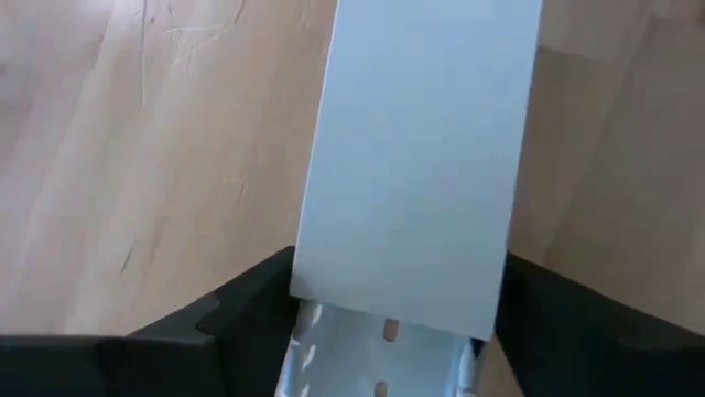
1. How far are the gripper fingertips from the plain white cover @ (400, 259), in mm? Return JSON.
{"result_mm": 27}
